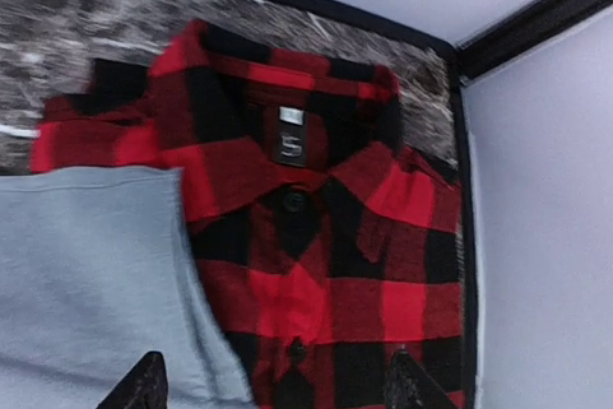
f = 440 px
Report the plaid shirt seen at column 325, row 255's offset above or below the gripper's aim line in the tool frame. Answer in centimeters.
You'd move 6.6 cm down.

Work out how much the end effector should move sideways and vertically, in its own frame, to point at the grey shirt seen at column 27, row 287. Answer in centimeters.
It's 12.1 cm left and 5.0 cm down.

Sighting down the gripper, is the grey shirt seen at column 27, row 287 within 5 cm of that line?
No.

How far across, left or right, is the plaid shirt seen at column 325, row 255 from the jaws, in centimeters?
Something like 2.7 cm right.

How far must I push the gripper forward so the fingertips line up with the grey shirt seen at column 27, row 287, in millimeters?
Roughly 73 mm.

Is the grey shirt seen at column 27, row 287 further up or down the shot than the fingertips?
In the shot, the grey shirt seen at column 27, row 287 appears further up.

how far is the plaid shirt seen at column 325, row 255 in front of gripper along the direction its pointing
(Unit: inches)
Still 5.0 in.

